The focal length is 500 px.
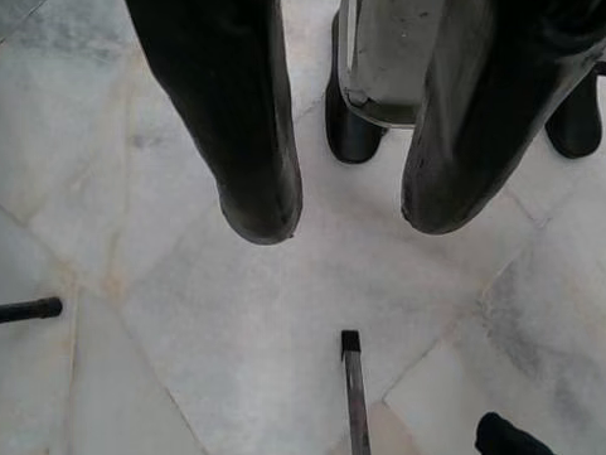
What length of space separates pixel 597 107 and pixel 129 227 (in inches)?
23.34

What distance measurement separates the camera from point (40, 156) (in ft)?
1.987

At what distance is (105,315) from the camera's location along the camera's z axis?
0.595m

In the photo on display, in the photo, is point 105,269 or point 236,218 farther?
point 105,269

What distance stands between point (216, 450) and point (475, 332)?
34.9 cm

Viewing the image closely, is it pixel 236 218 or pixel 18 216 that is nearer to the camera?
pixel 236 218

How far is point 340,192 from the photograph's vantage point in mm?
609

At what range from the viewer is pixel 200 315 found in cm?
60.2

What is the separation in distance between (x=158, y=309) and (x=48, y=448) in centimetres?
19.9

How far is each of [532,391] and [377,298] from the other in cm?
23.2

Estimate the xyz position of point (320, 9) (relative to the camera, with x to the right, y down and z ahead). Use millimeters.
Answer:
(22, -267, 613)

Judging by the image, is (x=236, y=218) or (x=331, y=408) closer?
(x=236, y=218)

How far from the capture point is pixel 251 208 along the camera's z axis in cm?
8.3

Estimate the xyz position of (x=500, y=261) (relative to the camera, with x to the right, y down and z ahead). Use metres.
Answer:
(0.248, 0.042, 0.607)

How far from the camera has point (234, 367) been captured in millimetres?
599

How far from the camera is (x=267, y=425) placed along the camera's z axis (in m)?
0.596

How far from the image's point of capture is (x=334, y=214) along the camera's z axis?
608 millimetres

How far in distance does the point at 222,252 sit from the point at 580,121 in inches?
18.31

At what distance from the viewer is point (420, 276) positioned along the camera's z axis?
1.987ft

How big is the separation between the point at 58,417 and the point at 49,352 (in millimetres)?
77

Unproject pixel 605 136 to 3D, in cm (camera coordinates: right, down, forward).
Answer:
(38.6, -11.6, 61.0)
